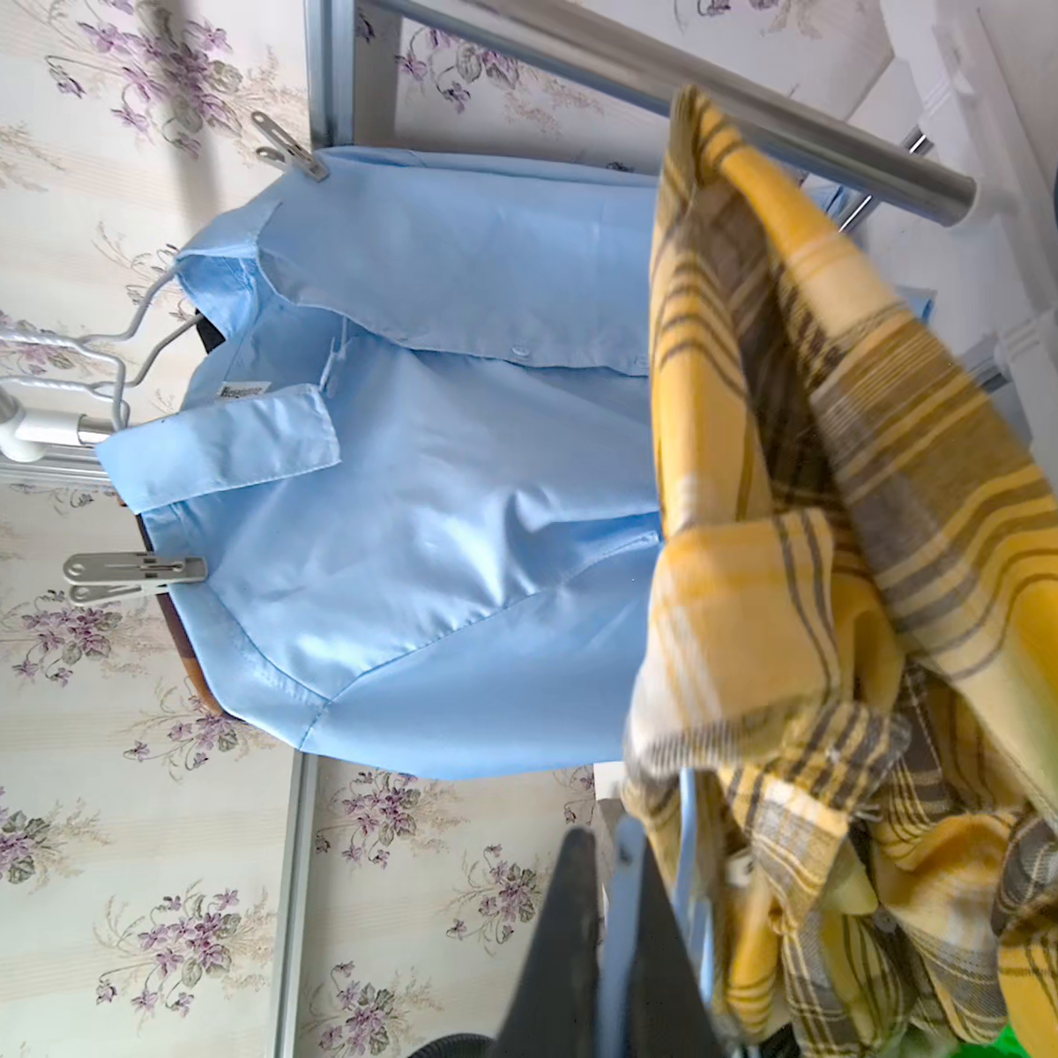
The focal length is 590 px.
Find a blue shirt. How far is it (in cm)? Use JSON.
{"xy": [396, 468], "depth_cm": 34.5}
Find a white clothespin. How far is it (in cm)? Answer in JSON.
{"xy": [108, 575], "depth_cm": 28.9}
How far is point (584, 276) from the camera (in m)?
0.47
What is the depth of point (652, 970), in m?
0.07
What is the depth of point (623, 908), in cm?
7.5
